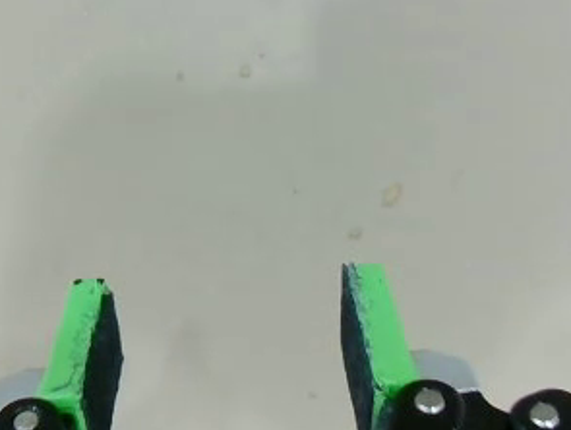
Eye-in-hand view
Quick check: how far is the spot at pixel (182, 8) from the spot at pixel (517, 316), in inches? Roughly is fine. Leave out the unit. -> 8
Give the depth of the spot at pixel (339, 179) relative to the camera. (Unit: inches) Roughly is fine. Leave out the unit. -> 12
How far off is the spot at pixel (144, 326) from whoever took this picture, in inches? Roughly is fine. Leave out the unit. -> 13
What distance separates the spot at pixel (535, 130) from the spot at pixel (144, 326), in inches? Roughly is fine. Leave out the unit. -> 8
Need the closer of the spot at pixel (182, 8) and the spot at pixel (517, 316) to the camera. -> spot at pixel (182, 8)
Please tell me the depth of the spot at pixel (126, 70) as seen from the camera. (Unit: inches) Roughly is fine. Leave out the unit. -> 11
